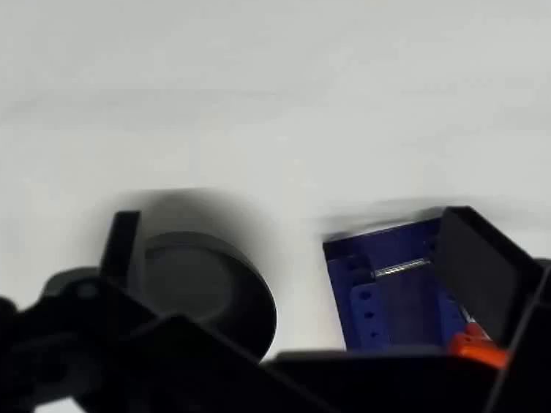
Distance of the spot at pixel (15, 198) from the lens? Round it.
About 52cm

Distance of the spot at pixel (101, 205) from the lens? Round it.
About 53cm

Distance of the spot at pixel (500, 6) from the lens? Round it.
About 46cm

